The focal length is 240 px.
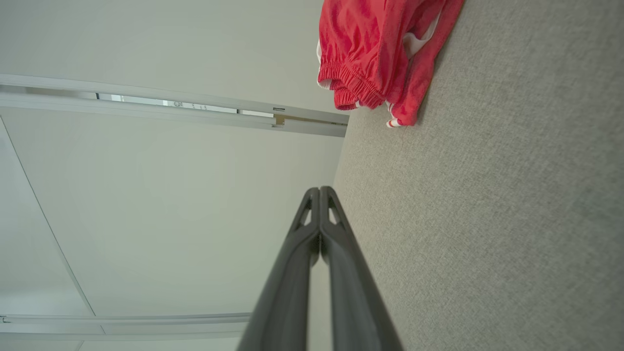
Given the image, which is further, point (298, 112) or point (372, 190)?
point (298, 112)

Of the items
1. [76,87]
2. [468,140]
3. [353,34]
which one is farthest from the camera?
[76,87]

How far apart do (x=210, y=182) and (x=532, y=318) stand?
823mm

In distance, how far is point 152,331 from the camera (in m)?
1.11

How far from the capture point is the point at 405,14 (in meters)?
0.18

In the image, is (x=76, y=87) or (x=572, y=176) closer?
(x=572, y=176)

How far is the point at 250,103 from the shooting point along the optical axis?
27.51 inches

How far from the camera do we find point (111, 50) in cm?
58.2

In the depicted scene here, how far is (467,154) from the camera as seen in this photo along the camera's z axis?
177mm

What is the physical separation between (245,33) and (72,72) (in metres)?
0.46

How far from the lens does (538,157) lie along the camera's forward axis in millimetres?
132

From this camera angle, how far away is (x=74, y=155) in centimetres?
69.3

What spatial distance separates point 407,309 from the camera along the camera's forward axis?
229mm

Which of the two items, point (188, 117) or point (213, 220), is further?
point (213, 220)

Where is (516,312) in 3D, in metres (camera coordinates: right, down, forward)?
(0.122, 0.083, 0.140)

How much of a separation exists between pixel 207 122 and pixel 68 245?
2.419 ft

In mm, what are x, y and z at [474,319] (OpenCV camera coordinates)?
(113, 101, 164)

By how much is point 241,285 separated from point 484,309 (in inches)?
43.33

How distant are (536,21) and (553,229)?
0.12 meters

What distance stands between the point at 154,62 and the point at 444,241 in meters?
0.75

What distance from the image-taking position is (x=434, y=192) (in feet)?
0.68

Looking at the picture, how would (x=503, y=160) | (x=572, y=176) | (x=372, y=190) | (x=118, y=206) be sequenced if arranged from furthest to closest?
(x=118, y=206)
(x=372, y=190)
(x=503, y=160)
(x=572, y=176)

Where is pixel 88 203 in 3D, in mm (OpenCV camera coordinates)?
(-746, 94, 777)
